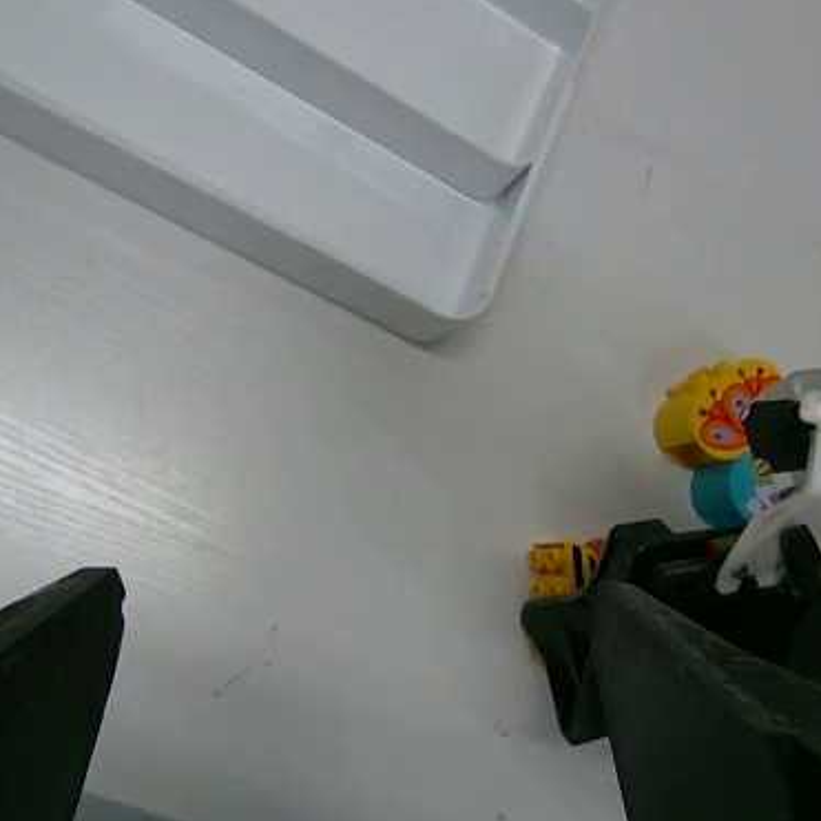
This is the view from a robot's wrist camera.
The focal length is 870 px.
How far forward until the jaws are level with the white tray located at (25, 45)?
29.7 centimetres
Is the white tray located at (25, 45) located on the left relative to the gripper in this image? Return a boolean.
true
